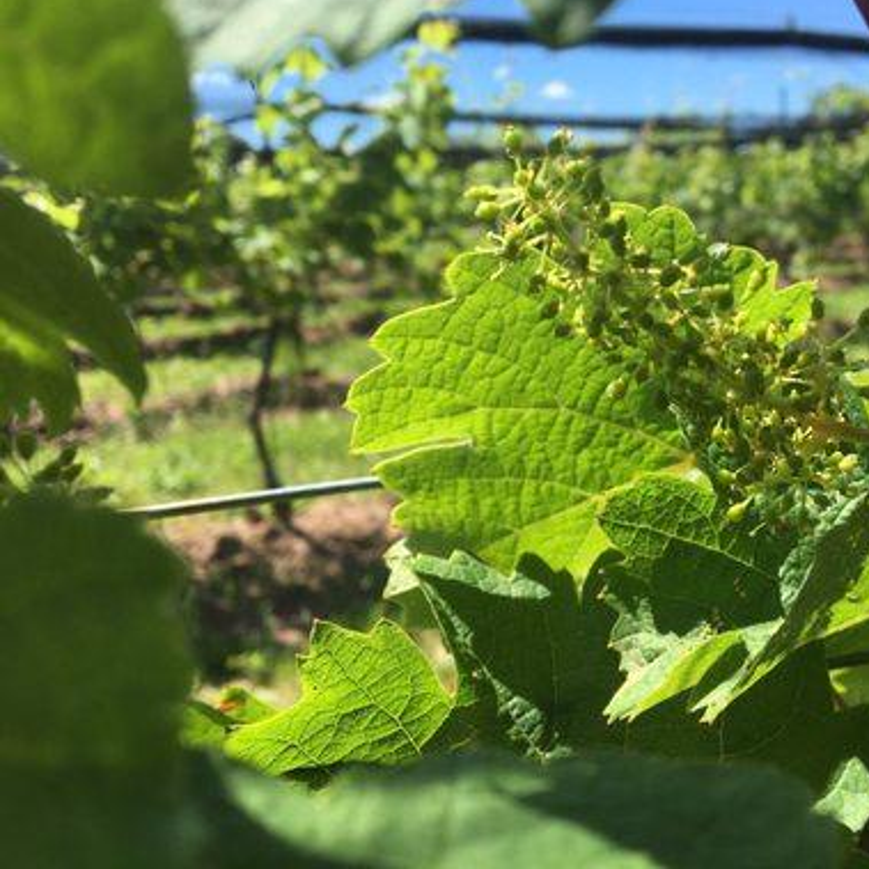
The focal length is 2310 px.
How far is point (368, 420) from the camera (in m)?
0.697
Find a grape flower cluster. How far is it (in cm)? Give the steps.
Location: (684, 331)
Opposite edges: (510, 157), (858, 491)
Span in the image = sqrt((858 - 510)**2 + (491 - 157)**2) = 482 px
Actual span ~ 12.0 cm
Depth = focal length * actual span / span in the image = 2310 * 12.0 / 482 = 57.5 cm
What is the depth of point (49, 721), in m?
0.380
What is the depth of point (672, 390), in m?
0.567
